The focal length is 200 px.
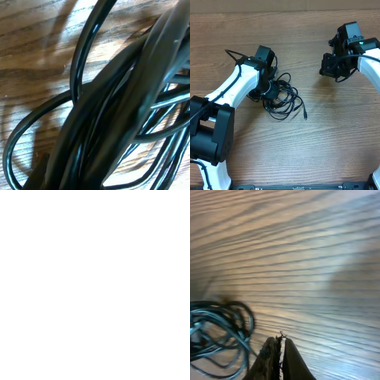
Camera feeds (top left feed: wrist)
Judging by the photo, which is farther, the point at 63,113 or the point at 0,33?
the point at 63,113

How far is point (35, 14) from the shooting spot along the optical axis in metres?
0.088

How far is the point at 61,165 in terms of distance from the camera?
0.065m

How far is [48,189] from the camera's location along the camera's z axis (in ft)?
0.212

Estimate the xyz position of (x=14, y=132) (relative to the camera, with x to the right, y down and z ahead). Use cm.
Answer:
(-4.5, 2.1, 10.4)

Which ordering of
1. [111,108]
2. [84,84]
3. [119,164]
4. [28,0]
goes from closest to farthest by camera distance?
[111,108], [28,0], [84,84], [119,164]

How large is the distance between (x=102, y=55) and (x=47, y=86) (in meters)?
0.034

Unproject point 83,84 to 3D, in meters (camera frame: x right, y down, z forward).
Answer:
(-0.007, -0.005, 0.108)

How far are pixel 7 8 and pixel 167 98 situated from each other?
0.078 meters

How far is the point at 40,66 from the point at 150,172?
11.1 centimetres

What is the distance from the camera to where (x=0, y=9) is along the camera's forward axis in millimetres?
83

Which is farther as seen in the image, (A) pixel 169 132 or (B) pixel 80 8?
(A) pixel 169 132

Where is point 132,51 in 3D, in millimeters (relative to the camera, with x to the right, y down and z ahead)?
(12, -14, 66)

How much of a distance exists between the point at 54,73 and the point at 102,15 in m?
0.037

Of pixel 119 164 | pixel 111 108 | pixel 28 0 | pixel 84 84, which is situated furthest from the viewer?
pixel 119 164

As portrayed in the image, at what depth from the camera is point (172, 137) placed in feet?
0.458

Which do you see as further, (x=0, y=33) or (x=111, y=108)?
(x=0, y=33)

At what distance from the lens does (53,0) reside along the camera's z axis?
88 mm

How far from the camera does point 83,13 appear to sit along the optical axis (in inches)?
3.74

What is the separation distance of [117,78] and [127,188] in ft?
0.371

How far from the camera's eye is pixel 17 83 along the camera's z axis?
0.098 meters

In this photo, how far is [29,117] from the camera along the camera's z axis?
0.341 feet

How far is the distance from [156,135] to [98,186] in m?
0.067
